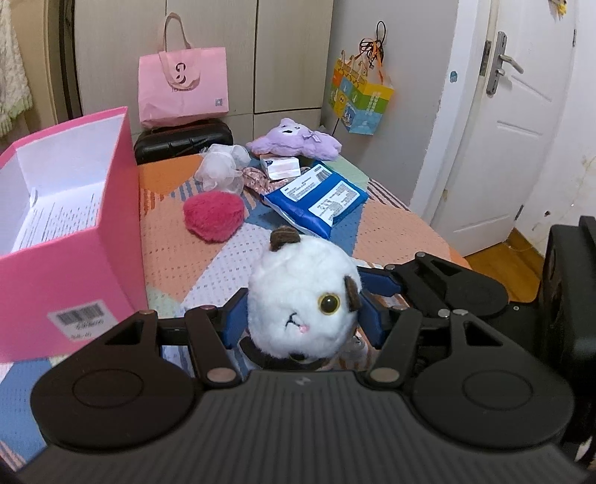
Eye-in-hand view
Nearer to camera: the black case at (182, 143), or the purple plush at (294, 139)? the purple plush
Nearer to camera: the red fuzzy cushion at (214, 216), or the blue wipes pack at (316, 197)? the red fuzzy cushion
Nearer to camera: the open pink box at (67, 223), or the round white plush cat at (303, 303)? the round white plush cat
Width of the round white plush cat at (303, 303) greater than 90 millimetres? no
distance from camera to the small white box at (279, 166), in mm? roughly 337 millimetres
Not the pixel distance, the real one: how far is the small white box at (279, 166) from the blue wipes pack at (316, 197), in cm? roughly 7.0 centimetres
